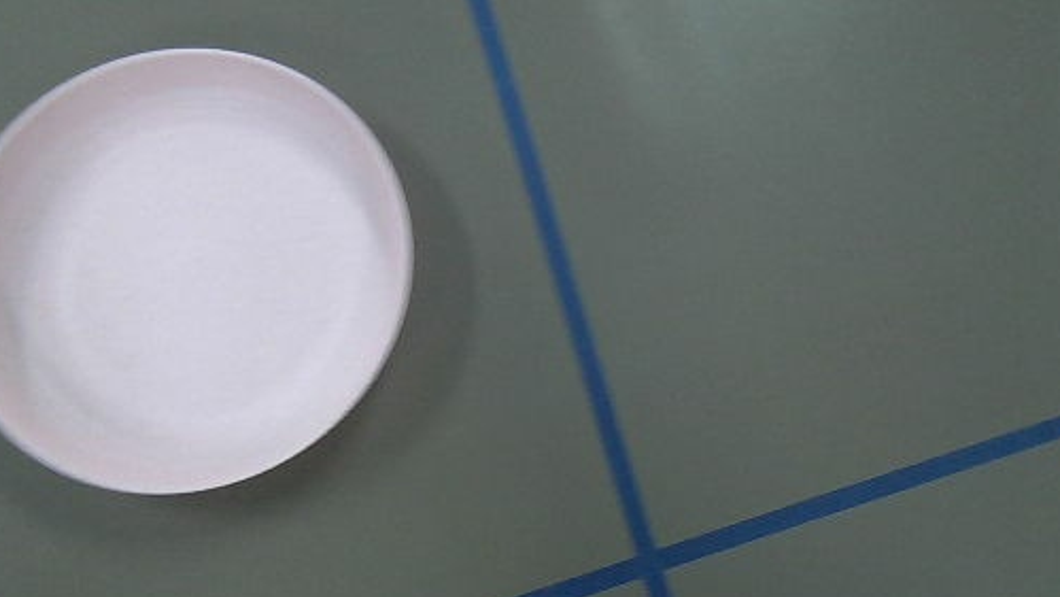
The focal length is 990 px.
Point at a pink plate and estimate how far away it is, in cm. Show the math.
Location: (177, 253)
Edges: (177, 49), (177, 491)
Size in pixels = 491 - 49 = 442 px
Real size ≈ 20.3 cm
Depth = focal length · real size / size in pixels = 990 · 20.3 / 442 = 45.5 cm
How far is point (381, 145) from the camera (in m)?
0.48
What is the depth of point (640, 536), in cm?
45.7
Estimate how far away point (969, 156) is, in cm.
48.4
